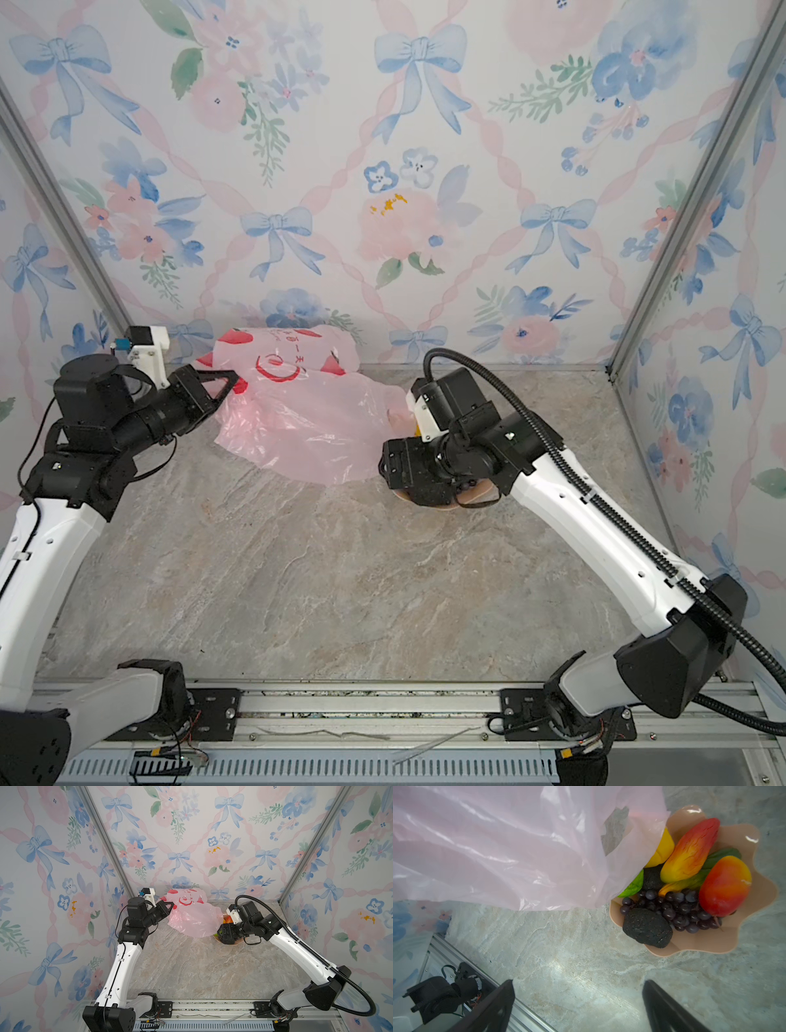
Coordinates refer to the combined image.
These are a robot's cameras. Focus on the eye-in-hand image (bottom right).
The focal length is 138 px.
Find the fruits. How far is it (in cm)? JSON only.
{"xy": [690, 854], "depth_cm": 21.7}
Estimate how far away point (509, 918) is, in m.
0.446
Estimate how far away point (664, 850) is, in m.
0.236
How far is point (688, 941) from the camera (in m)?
0.249
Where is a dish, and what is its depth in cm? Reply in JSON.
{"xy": [690, 947], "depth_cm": 24.1}
